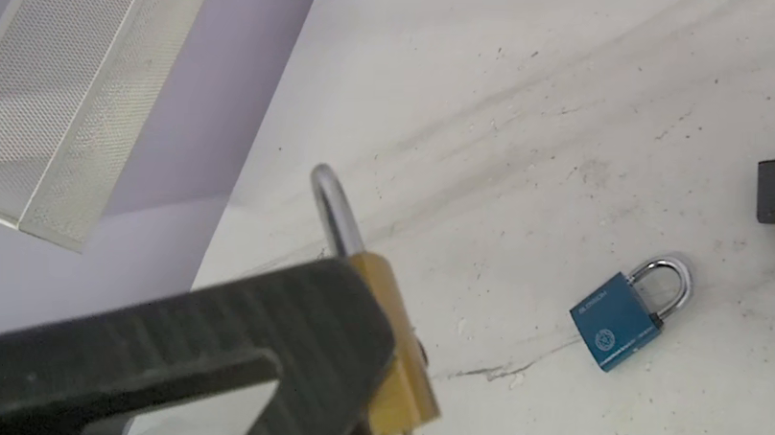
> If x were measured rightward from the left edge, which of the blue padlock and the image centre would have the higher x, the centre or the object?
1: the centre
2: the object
2
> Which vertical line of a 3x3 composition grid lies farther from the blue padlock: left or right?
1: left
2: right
1
